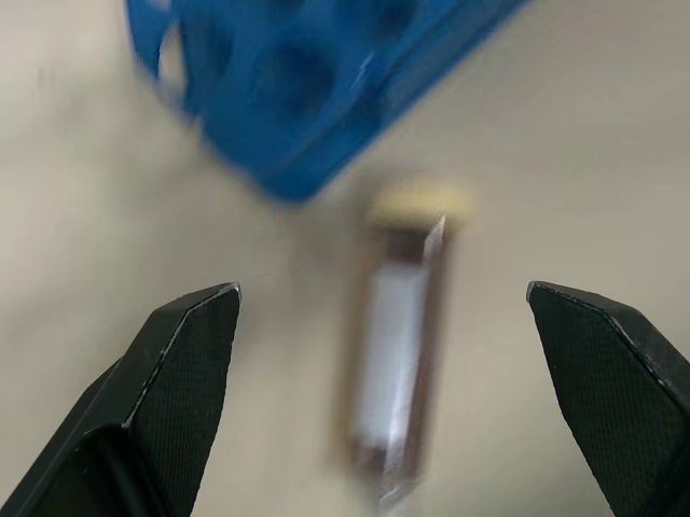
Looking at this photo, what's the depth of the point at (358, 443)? 15.1 centimeters
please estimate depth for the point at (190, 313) 7.6 centimeters
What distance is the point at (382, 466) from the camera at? 14.2 centimeters
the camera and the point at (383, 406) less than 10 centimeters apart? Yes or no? no
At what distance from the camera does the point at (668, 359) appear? 6.4 centimeters
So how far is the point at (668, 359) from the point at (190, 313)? 7.8 centimeters
